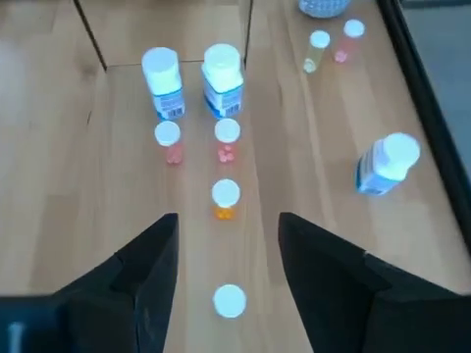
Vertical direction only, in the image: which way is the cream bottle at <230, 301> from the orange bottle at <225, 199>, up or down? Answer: Down
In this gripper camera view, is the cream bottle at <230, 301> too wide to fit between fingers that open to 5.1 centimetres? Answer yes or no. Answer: No
